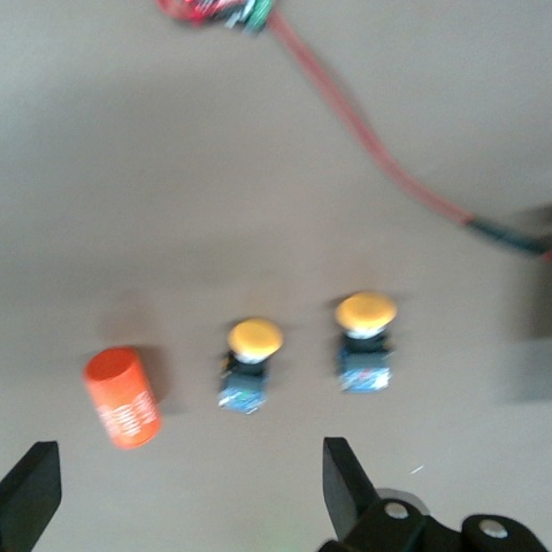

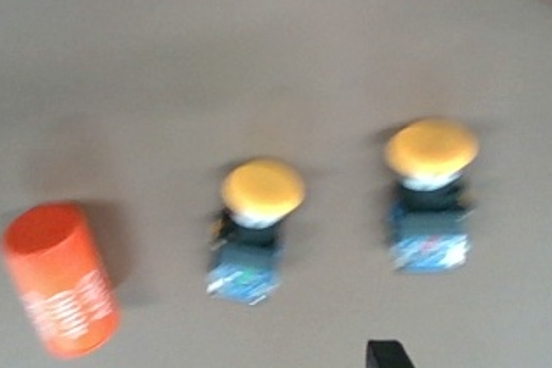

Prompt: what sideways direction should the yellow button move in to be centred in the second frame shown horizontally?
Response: left

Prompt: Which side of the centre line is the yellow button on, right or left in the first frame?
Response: right

